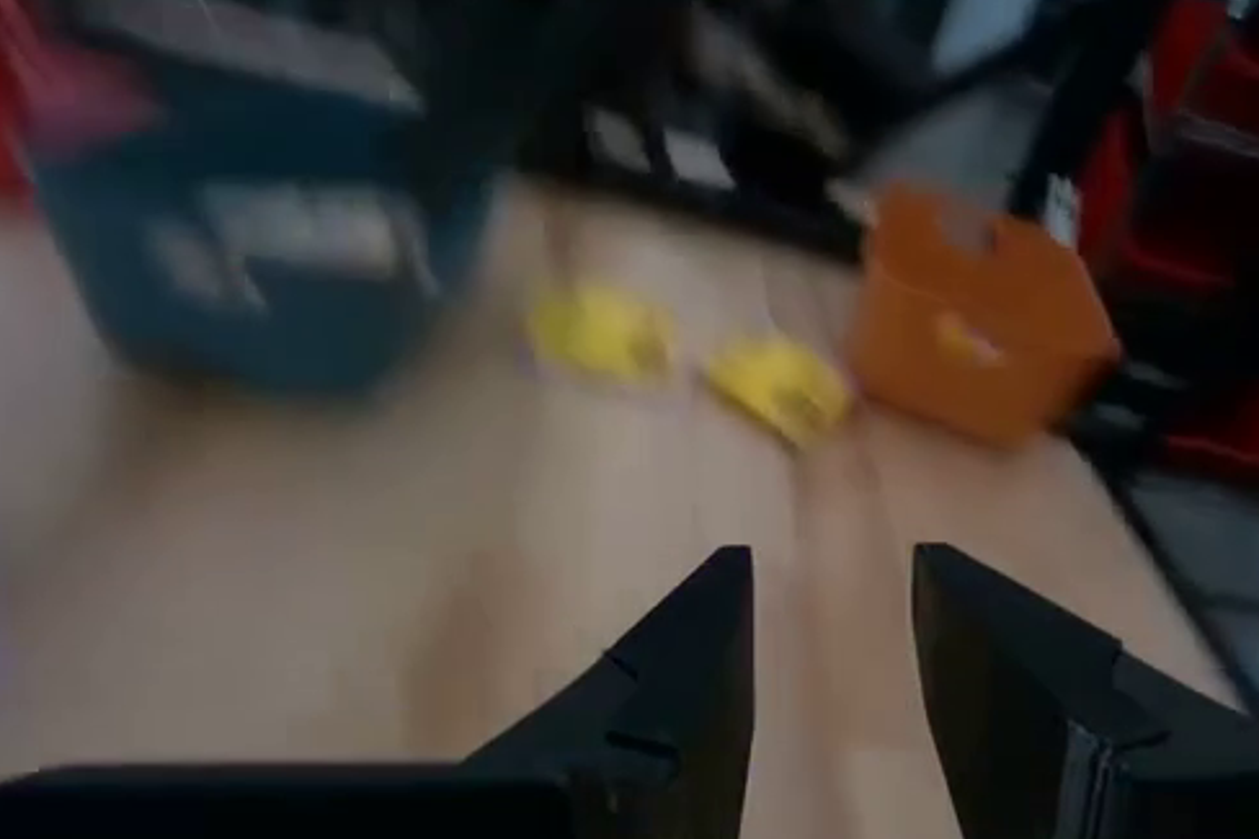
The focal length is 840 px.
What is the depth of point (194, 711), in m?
0.235
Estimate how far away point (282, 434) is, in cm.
33.3
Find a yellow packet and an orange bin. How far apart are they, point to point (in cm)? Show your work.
Yellow packet: pixel (777, 380), depth ≈ 45.3 cm
Orange bin: pixel (984, 342), depth ≈ 44.3 cm
Gap in the image plane ≈ 11.1 cm
Depth gap = 45.3 − 44.3 = 1.0 cm
Straight-line distance = √(gap in the image plane² + depth gap²) = √(11.1² + 1.0²) = 11.1 cm
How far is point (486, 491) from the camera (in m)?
0.341
